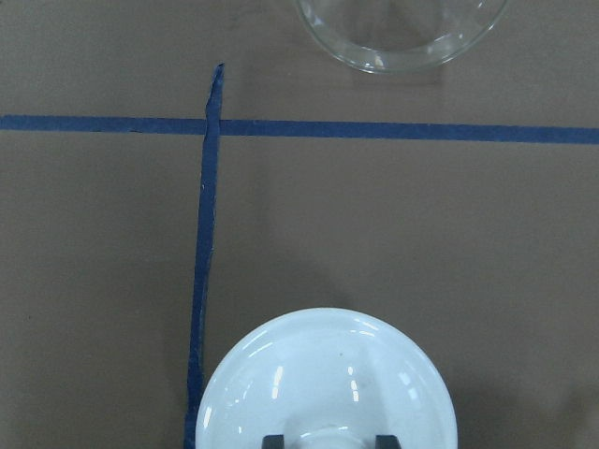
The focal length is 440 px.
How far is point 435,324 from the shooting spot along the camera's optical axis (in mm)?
240

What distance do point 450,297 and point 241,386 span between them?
123 mm

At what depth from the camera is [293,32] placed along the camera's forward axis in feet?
0.873

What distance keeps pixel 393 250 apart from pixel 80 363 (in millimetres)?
189

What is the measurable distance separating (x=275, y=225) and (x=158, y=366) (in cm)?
10.3

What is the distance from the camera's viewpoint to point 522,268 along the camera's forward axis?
242 mm

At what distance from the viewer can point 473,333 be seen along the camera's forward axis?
0.239 metres

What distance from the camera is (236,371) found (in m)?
0.207

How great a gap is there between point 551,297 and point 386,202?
4.11 inches

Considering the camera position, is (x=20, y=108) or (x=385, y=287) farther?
(x=20, y=108)

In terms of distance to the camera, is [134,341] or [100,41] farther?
[100,41]

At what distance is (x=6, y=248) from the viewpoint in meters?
0.257

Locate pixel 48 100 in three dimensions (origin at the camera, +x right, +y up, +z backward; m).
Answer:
(-0.155, 0.078, -0.267)

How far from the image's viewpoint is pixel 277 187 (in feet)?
0.833

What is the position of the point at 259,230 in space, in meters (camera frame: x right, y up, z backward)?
(-0.023, -0.002, -0.251)

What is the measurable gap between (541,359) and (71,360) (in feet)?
0.857

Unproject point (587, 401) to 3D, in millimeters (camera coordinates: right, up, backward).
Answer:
(154, -94, -232)

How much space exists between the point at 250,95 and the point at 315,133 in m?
0.046

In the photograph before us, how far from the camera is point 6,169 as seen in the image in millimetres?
263

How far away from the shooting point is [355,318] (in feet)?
0.672
